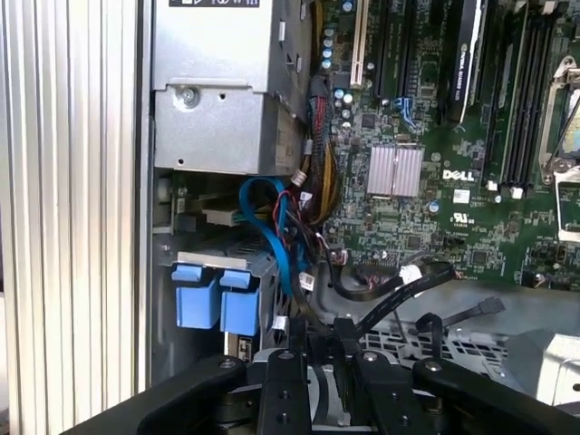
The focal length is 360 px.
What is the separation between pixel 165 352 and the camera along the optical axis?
0.252m

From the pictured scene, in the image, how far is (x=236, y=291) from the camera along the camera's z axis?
0.217m

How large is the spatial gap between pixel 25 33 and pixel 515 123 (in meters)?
0.504

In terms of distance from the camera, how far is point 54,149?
1.327 ft

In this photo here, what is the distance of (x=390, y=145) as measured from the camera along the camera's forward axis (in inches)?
12.44

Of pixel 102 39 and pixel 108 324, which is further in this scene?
pixel 108 324

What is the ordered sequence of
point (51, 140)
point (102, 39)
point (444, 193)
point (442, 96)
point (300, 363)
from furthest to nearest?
point (51, 140), point (102, 39), point (444, 193), point (442, 96), point (300, 363)

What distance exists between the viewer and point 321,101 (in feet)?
0.823

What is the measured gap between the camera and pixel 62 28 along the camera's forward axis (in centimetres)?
38.3

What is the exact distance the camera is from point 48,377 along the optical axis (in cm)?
45.0

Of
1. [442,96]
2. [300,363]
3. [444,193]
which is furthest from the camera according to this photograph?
[444,193]

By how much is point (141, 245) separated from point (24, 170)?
0.315 m

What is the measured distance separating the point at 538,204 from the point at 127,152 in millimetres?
405

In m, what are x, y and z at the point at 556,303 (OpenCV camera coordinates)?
(0.241, 0.074, 0.321)

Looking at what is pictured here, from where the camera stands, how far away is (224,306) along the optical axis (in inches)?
8.48

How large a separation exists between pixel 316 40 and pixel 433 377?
28.8 centimetres

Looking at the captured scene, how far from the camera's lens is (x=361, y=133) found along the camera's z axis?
0.319 meters

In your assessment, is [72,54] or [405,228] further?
[72,54]

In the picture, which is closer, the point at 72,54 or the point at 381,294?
the point at 381,294

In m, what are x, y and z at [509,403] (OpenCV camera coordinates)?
(0.052, 0.044, 0.085)

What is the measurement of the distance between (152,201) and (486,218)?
272 millimetres

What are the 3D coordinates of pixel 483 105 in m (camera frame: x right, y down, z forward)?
(0.162, -0.098, 0.298)

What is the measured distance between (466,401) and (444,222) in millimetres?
250
